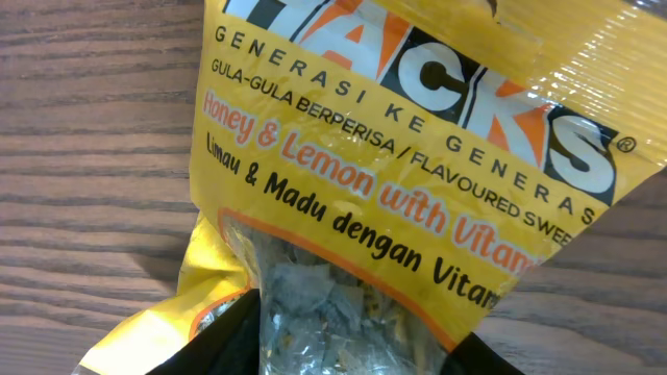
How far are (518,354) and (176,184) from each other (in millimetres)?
133

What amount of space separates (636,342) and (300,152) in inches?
5.08

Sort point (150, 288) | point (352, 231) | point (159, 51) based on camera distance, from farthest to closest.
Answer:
point (150, 288) > point (159, 51) > point (352, 231)

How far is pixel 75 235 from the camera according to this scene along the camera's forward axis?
5.01 inches

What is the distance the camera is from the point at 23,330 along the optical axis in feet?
0.47

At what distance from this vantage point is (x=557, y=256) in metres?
0.11

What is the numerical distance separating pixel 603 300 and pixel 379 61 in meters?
0.11

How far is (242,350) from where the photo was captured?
0.07 m

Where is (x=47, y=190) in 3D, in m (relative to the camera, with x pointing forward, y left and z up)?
(0.123, 0.106, -0.001)

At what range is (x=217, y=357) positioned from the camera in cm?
6.2

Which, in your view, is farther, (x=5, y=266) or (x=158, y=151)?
(x=5, y=266)

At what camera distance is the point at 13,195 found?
0.13 metres

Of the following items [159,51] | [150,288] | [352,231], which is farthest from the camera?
[150,288]

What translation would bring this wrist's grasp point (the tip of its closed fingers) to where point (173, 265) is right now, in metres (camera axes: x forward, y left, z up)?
(0.030, 0.059, 0.005)

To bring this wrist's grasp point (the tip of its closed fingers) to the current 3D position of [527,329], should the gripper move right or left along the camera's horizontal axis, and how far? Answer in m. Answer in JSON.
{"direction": "right", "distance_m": 0.067}

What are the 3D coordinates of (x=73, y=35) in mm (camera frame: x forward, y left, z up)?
(107, 84, 49)

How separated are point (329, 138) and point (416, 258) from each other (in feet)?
0.10

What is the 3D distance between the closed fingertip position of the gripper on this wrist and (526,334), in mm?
72

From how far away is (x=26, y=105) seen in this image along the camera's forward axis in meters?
0.12

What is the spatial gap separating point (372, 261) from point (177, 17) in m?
0.09

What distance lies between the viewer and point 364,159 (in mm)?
68

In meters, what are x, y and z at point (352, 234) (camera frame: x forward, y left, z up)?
(0.068, -0.003, -0.009)

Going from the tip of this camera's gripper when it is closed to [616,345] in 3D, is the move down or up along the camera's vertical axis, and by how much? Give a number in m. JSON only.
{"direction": "down", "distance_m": 0.019}

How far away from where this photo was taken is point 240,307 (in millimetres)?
81

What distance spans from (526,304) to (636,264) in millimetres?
35

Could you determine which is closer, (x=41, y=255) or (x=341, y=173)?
(x=341, y=173)
